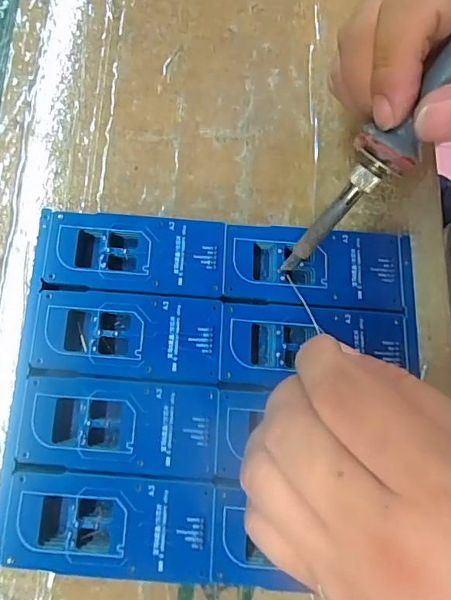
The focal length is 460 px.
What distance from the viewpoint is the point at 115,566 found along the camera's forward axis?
0.699ft

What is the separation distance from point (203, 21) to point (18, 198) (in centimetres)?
16.1

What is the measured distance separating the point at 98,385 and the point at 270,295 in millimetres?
95

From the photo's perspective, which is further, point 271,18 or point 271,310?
point 271,18

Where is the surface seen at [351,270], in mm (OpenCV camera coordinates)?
(64, -17, 247)

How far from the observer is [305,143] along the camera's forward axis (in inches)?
10.65

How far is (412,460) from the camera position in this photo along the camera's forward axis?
0.15 meters

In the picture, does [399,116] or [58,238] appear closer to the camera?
[399,116]

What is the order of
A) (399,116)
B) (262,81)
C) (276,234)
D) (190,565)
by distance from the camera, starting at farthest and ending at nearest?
(262,81) > (276,234) > (190,565) > (399,116)

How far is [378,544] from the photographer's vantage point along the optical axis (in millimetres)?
154

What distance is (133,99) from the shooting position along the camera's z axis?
0.26 meters

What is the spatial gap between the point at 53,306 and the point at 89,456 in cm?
7.1

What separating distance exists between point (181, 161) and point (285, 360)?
124 millimetres

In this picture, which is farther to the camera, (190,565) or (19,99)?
(19,99)

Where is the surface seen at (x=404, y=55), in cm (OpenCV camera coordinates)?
(6.8, -9.4, 17.5)

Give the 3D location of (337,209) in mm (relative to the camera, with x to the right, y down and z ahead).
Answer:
(51, -43, 217)

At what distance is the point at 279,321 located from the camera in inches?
9.30

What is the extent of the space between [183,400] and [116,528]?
0.06 m

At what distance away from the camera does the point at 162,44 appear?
0.27 metres

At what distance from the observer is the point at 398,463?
15.6 cm

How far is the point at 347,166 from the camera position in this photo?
0.900 ft

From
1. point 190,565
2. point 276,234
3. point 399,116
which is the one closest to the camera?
point 399,116

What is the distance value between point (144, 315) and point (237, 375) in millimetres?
53
